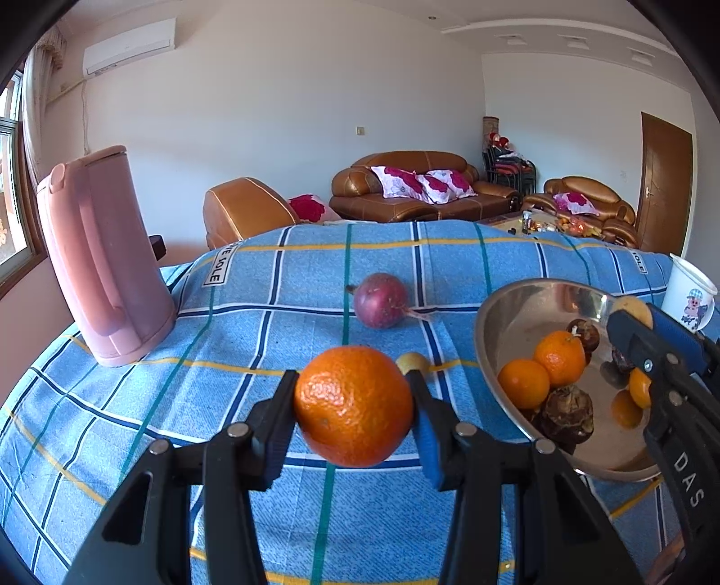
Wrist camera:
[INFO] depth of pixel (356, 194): 228 centimetres
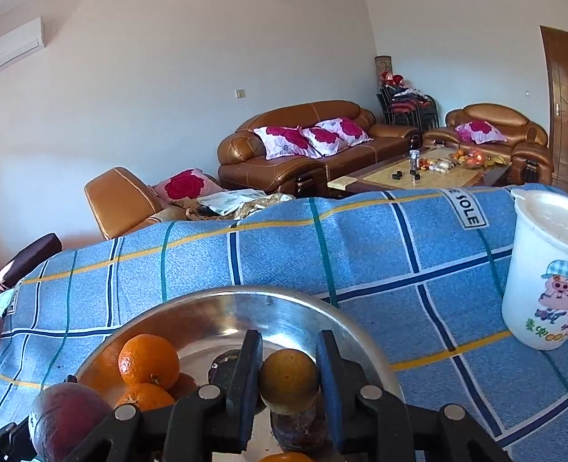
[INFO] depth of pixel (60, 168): 170 centimetres
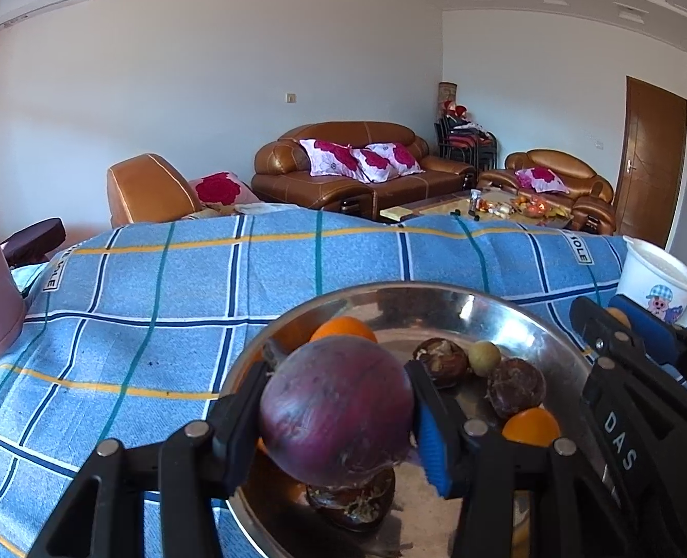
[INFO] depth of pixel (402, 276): 28 centimetres
